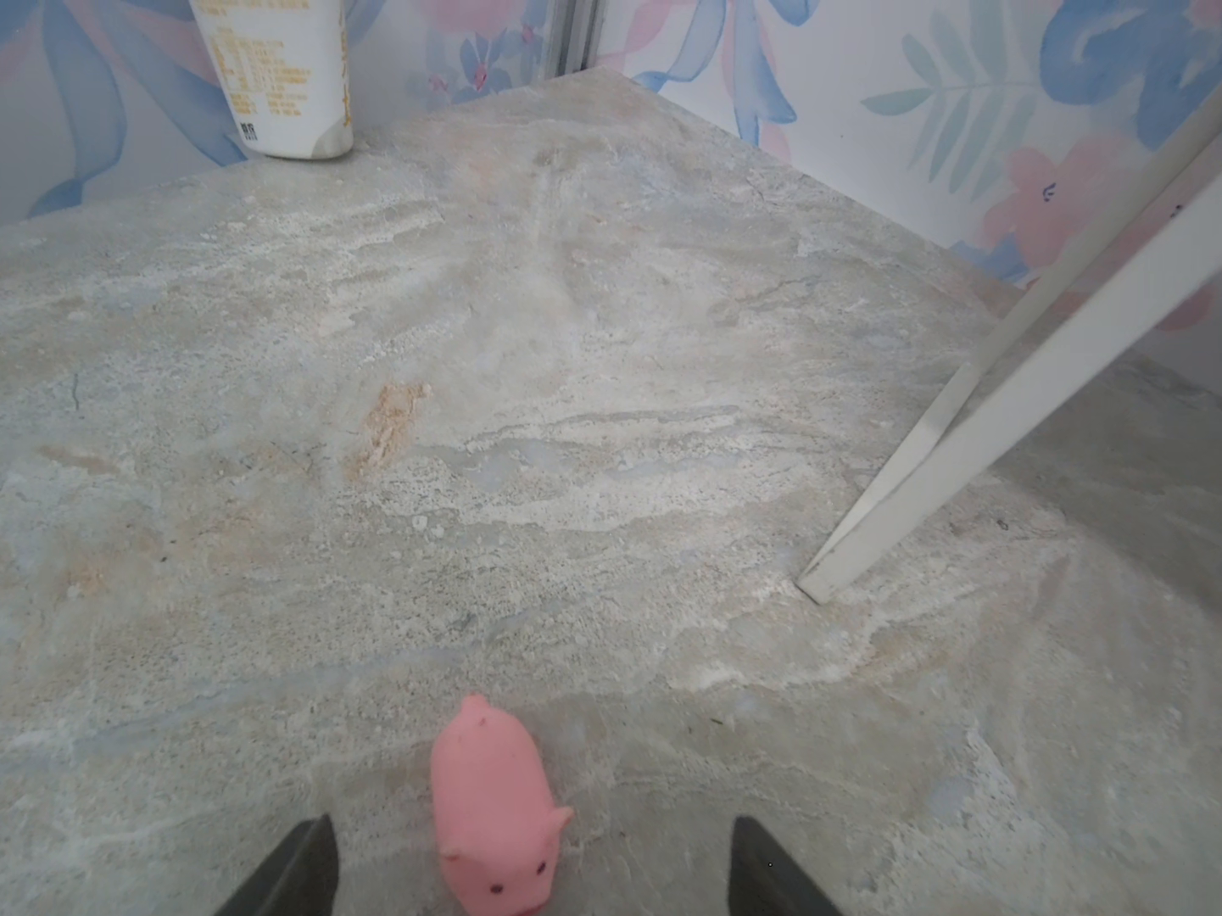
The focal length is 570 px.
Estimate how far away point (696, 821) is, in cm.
16.5
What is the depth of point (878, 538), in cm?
18.0
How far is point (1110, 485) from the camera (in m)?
0.278
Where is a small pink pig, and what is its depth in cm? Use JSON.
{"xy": [492, 823], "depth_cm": 13.4}
